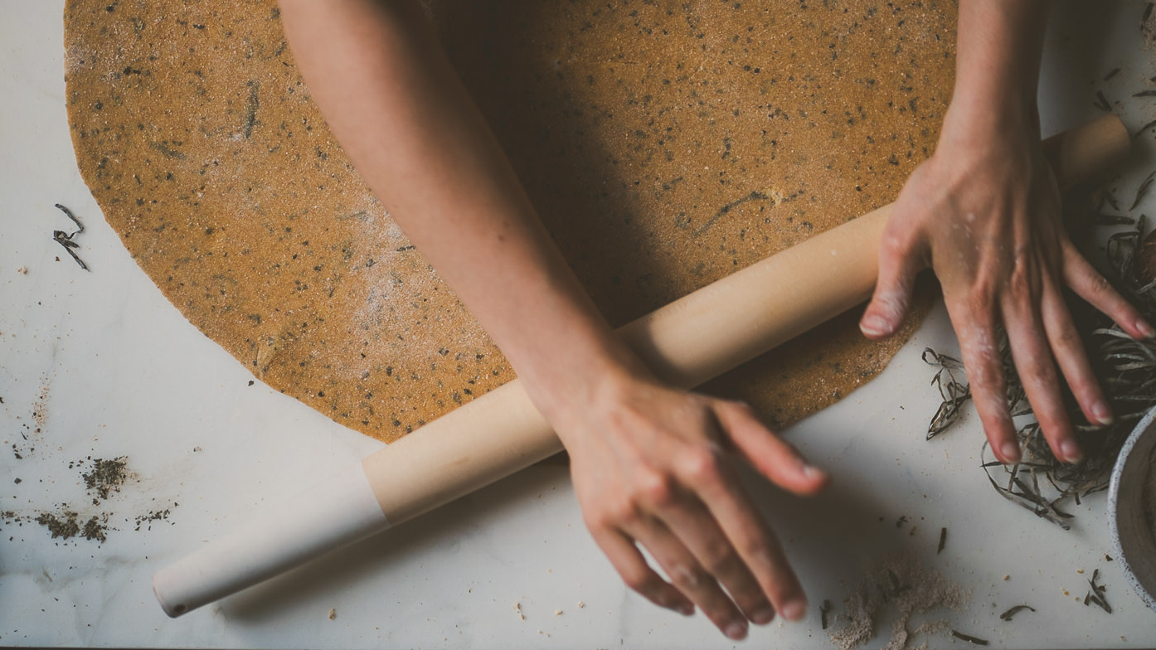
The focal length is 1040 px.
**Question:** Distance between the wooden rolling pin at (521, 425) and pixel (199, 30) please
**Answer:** About 10.5 in

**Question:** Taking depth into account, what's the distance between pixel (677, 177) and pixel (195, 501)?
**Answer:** About 11.6 in

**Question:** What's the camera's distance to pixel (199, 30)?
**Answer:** About 21.1 in

